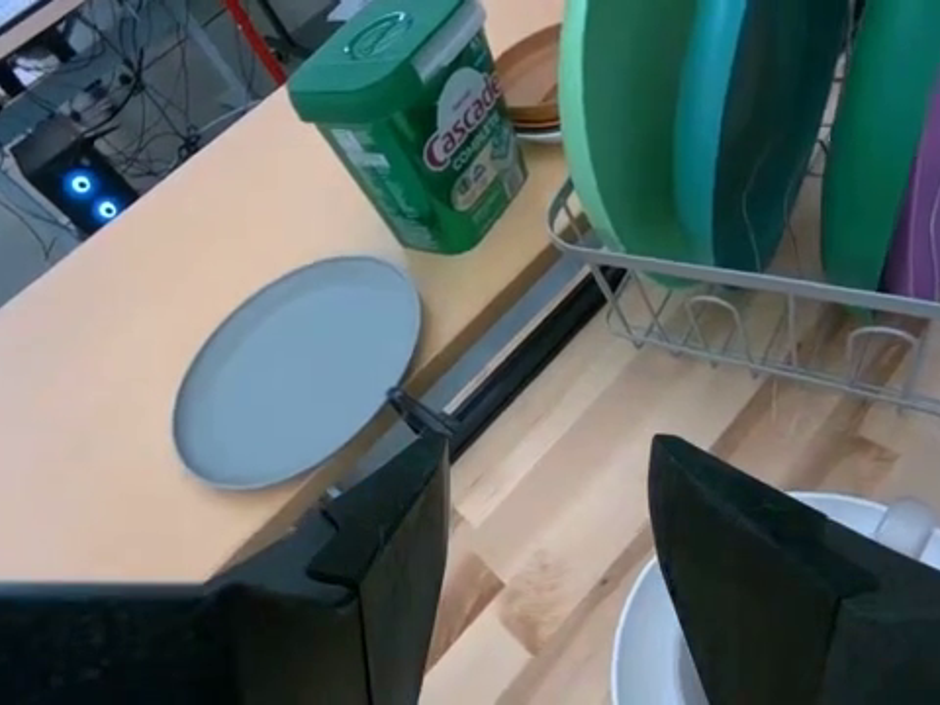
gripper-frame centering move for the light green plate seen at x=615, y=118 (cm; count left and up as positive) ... [-6, 6]
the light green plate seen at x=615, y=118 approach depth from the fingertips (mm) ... 253
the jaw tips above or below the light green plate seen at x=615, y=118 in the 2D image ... below
